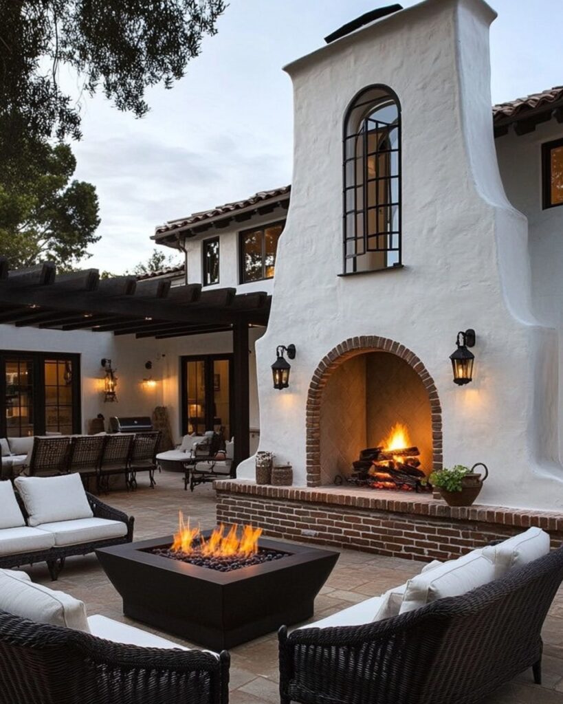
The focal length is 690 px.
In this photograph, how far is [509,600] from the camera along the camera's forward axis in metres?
3.42

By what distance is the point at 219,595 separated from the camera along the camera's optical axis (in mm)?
4617

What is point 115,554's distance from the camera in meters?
5.34

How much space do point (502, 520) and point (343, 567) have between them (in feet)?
5.33

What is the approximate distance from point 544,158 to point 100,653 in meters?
7.40

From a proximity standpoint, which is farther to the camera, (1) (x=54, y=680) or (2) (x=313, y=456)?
(2) (x=313, y=456)

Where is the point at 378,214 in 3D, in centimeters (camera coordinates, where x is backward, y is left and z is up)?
(-848, -119, 169)

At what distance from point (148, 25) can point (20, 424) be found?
414 inches

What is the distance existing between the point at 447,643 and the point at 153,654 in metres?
1.32

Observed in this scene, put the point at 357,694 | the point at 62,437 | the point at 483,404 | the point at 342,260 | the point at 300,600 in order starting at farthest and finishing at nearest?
the point at 62,437 > the point at 342,260 > the point at 483,404 > the point at 300,600 > the point at 357,694

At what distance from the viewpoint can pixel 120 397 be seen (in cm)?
1669

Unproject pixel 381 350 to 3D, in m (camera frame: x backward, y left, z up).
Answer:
(-7.80, -1.13, 0.02)

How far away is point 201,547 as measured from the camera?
5602 mm

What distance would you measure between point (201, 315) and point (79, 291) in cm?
249

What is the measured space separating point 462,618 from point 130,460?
32.4 feet

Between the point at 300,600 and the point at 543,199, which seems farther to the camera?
the point at 543,199

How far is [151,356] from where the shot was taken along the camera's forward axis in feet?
57.0

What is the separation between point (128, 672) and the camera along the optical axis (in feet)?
9.84

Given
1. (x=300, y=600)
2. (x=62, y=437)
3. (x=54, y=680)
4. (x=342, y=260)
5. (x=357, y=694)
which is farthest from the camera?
(x=62, y=437)

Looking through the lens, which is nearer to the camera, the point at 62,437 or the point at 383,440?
the point at 383,440

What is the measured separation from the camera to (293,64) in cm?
879

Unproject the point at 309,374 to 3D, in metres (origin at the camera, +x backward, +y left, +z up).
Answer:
(-8.51, -0.35, -0.28)

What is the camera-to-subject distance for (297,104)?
8914mm
